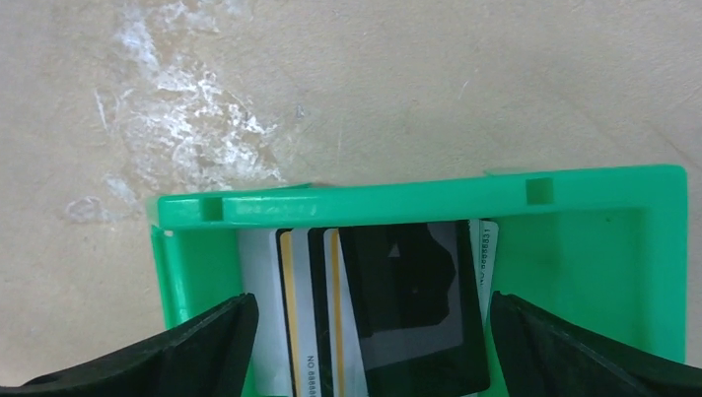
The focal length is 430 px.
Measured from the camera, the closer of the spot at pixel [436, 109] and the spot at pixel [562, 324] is the spot at pixel [562, 324].
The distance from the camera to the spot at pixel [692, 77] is 0.164 meters.
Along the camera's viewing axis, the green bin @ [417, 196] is 0.113 meters out.
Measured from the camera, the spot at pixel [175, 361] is 0.089 meters away.
